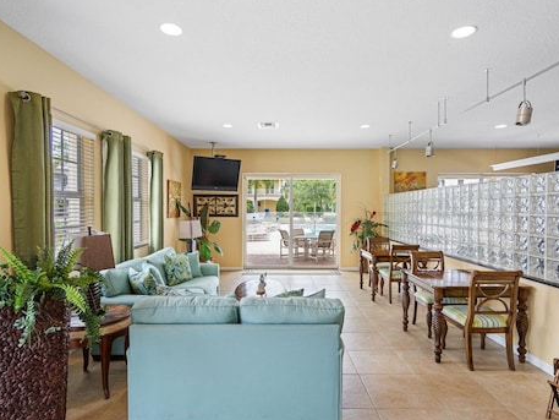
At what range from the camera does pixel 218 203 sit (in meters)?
7.84

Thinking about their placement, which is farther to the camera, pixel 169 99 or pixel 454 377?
pixel 169 99

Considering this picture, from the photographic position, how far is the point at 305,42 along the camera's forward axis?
9.28 feet

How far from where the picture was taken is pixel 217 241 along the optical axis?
25.8ft

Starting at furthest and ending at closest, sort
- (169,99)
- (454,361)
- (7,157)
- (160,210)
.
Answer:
(160,210)
(169,99)
(454,361)
(7,157)

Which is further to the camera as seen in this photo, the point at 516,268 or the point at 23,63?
the point at 516,268

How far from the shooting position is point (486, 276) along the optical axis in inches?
120

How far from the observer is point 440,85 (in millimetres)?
3763

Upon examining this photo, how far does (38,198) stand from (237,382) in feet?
6.92

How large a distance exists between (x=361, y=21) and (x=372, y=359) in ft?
9.60

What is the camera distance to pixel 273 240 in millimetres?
8162

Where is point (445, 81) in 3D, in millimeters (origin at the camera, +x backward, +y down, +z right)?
(-3658, -1335, 1732)

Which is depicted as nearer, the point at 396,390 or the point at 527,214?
the point at 396,390

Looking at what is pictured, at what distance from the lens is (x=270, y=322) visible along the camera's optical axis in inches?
85.6

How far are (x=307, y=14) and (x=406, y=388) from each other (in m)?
2.94

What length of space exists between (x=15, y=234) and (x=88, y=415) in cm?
146

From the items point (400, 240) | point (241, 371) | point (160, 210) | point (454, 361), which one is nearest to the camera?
point (241, 371)

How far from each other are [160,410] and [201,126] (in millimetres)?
4421

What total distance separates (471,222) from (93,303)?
4141 millimetres

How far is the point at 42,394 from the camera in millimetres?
1874

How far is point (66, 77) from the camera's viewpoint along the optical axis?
3.40 meters

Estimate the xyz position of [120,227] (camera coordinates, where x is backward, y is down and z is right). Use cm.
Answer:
(-423, 21, -192)

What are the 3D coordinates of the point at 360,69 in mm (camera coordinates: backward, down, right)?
(-3356, -1339, 770)
